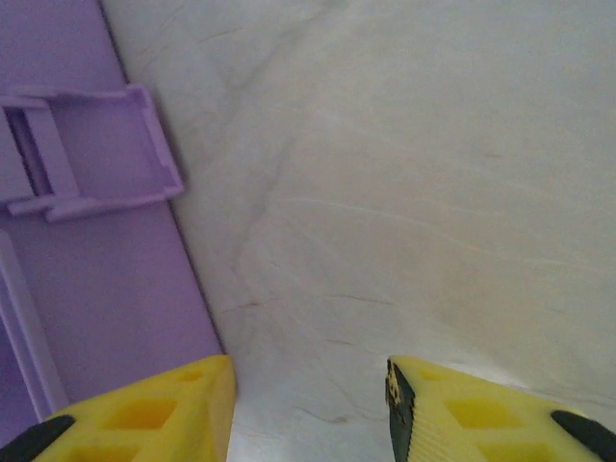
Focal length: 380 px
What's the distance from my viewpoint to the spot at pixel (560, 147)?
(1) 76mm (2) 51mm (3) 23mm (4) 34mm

1

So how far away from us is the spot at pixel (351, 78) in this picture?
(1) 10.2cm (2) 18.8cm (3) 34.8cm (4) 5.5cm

1

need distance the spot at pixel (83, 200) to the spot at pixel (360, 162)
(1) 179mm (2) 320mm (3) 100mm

3

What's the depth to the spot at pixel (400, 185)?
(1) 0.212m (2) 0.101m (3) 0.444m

2

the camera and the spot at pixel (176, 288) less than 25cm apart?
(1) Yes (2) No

1

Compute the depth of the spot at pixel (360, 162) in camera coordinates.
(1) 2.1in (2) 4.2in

2

